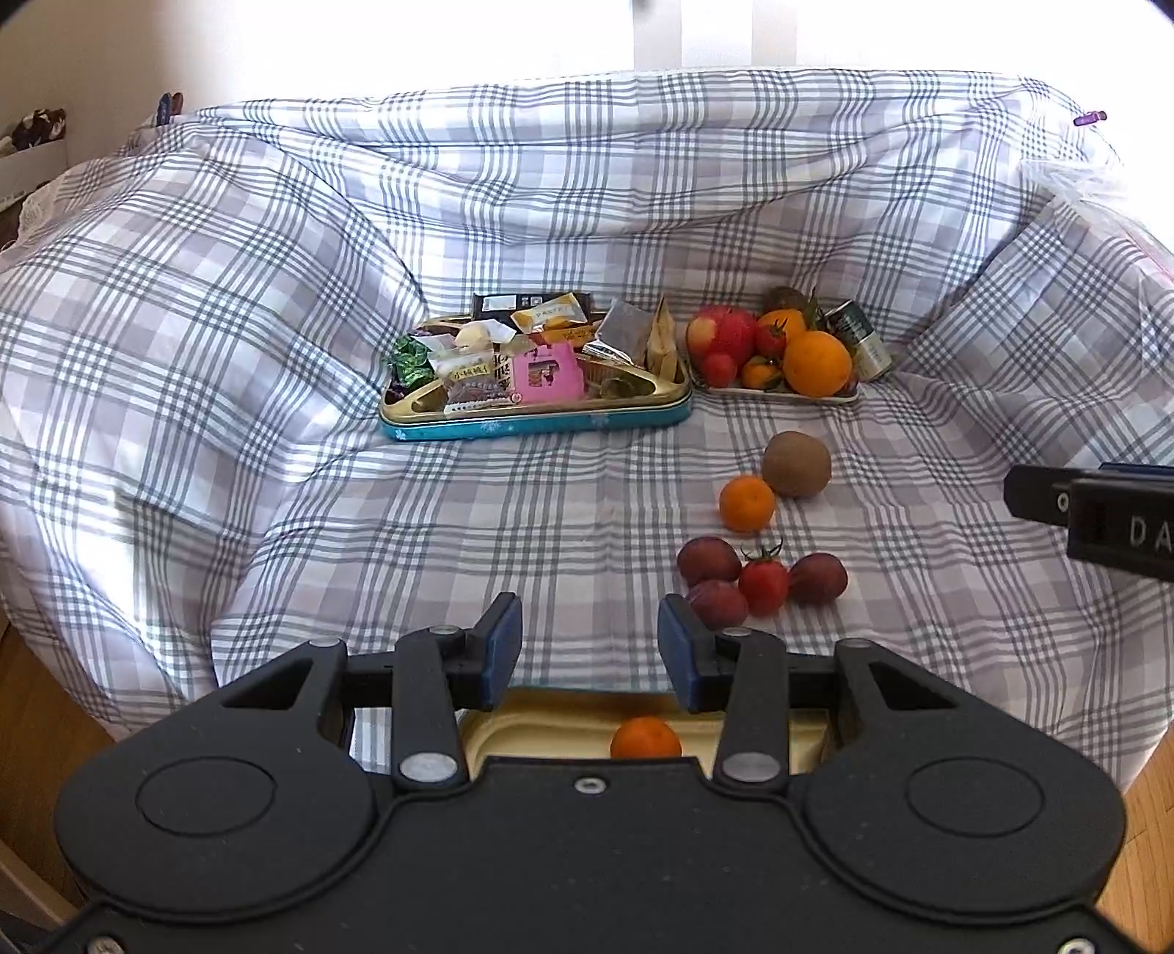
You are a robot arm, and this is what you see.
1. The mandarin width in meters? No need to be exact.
roughly 0.04 m
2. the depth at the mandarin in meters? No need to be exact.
roughly 0.39 m
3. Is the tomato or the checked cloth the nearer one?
the tomato
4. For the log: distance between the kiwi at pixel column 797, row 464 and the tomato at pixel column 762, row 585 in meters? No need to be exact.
roughly 0.12 m
